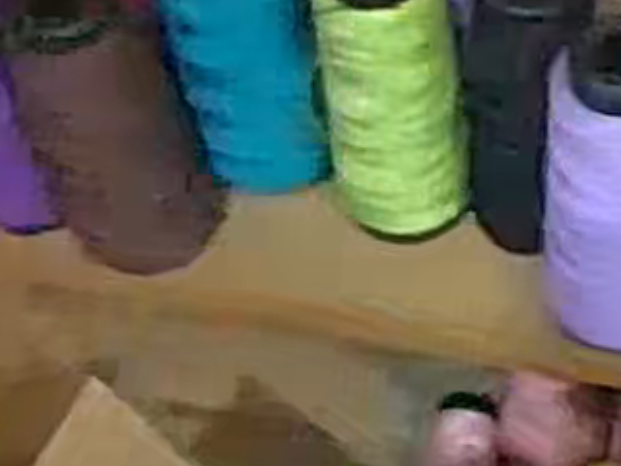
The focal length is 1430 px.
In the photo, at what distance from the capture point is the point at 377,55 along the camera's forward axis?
430 mm

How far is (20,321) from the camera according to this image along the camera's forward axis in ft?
2.257

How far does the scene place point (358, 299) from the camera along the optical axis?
34.21 inches

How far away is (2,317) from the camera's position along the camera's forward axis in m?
0.680

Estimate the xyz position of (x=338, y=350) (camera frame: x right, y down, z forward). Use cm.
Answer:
(1.7, 7.0, 86.2)

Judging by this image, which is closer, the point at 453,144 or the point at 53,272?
the point at 453,144

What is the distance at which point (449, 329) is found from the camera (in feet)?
2.830

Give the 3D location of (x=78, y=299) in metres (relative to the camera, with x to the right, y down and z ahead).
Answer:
(-0.109, 0.032, 0.709)

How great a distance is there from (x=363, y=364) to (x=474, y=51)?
0.442 metres

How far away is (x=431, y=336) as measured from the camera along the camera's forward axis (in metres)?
0.862

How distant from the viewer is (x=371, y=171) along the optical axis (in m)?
0.473

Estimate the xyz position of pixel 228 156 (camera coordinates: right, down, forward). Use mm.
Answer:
(-27, -26, 486)

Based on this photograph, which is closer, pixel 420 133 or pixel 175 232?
pixel 420 133

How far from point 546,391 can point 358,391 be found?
0.158 m

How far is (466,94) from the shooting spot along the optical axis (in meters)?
0.454

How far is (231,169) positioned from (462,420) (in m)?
0.322

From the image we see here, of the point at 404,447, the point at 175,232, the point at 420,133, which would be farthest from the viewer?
the point at 404,447

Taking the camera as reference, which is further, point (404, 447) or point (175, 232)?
point (404, 447)

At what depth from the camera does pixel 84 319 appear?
2.347 ft

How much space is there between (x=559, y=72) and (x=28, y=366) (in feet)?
1.229

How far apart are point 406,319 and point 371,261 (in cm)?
4.2

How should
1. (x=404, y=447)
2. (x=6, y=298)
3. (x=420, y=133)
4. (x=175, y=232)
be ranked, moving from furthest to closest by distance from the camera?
(x=404, y=447) → (x=6, y=298) → (x=175, y=232) → (x=420, y=133)

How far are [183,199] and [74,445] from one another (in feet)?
0.394
